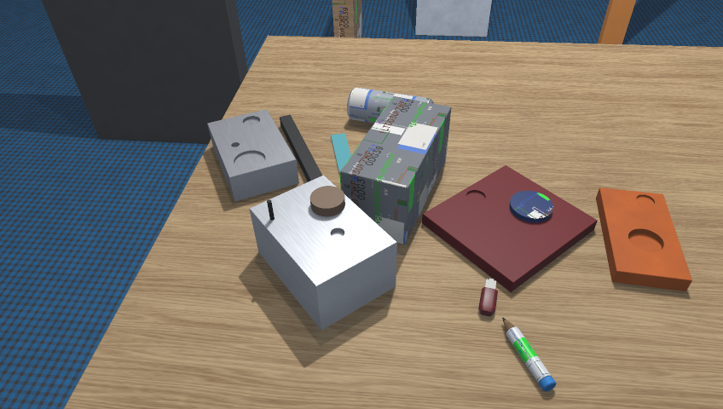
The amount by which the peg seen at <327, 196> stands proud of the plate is 1.3 centimetres.
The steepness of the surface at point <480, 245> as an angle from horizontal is 0 deg.
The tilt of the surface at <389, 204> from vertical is 0 deg.
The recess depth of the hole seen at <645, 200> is 0.3 centimetres.
